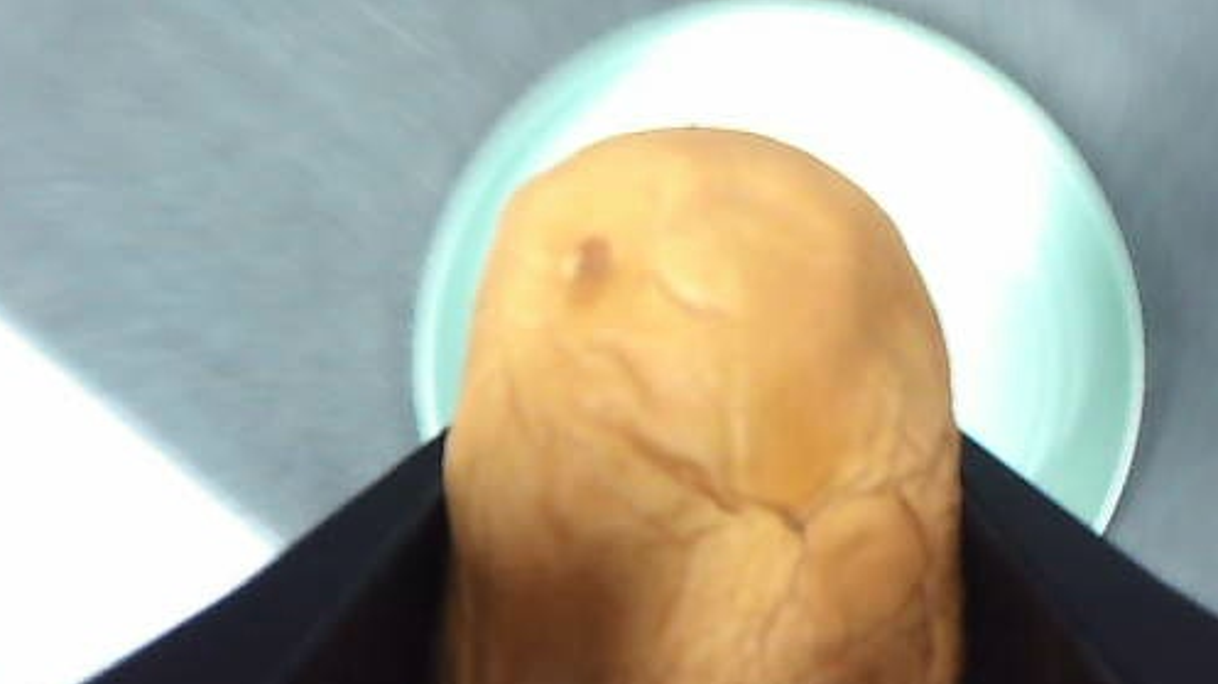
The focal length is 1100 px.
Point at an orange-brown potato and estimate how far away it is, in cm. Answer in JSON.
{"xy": [707, 449], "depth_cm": 9.1}
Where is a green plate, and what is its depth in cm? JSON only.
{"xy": [1001, 209], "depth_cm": 32.6}
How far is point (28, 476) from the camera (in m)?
0.34
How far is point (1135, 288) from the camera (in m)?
0.31
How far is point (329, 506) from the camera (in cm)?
33.2
